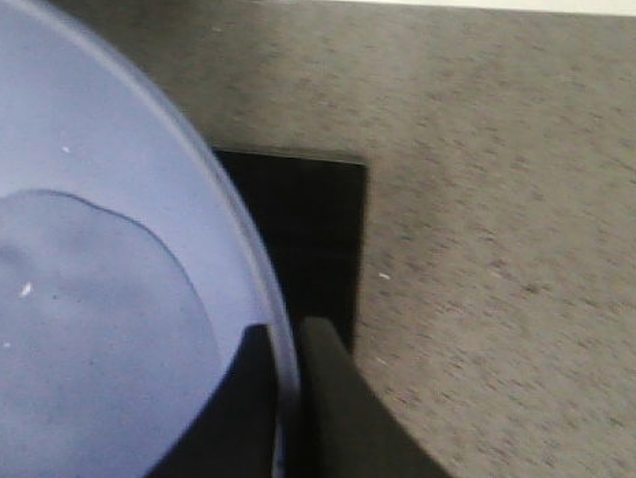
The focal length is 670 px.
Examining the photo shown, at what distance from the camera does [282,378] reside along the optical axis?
9.8 cm

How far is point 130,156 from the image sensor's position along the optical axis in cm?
14.3

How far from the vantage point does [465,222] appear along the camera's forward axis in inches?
14.78

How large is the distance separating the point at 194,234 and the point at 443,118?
27.2cm

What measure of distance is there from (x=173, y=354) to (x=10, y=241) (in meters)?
0.046

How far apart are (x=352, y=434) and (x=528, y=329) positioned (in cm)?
29.6

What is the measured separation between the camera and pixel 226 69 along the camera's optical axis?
40.9cm

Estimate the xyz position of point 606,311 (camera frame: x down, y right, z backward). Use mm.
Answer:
(37, 148, -356)

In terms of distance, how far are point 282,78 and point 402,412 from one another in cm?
20.4

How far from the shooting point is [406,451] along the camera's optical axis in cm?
7.8

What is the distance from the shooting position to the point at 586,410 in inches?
13.42

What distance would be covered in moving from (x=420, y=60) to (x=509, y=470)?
0.753ft

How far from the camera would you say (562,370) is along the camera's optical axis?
1.143 ft

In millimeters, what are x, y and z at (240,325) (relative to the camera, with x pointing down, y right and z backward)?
(19, -17, -148)

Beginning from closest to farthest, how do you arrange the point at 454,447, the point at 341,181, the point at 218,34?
1. the point at 454,447
2. the point at 341,181
3. the point at 218,34

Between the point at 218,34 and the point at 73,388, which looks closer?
the point at 73,388

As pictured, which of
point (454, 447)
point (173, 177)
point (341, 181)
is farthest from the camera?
point (341, 181)

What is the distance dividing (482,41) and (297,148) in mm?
130

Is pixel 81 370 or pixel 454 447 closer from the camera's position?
pixel 81 370

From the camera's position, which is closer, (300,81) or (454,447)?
(454,447)

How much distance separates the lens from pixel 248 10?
0.419 metres

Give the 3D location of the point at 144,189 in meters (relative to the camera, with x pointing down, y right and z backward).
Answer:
(-0.011, -0.039, -0.147)

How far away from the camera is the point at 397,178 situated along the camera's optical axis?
0.385m
